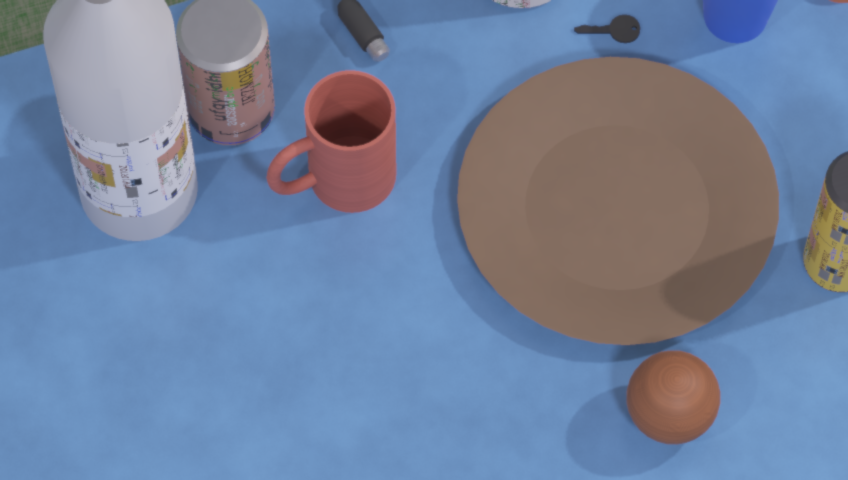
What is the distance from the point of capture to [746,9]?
213.0cm

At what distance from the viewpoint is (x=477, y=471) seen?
2039 mm

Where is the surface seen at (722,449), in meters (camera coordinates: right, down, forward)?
(0.213, 0.150, 2.046)

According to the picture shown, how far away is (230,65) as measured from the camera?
80.45 inches

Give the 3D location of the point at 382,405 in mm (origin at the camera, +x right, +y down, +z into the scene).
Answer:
(-30, 119, 2060)

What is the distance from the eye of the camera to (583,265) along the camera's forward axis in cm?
210.5

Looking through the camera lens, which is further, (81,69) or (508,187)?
(508,187)

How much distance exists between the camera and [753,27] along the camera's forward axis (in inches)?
85.30

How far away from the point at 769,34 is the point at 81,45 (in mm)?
578

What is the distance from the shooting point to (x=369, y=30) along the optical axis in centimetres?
217.3

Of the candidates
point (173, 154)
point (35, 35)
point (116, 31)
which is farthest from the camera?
point (35, 35)

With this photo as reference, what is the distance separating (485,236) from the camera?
2102mm

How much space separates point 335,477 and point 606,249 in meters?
0.27

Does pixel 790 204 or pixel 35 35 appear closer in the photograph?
pixel 790 204

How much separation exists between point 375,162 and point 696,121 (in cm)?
25.5

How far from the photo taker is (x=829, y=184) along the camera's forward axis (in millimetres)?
1991

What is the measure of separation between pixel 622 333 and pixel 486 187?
0.505ft

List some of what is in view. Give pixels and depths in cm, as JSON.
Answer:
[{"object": "key", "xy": [615, 29], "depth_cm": 219.2}, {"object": "can", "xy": [226, 69], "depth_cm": 204.4}]
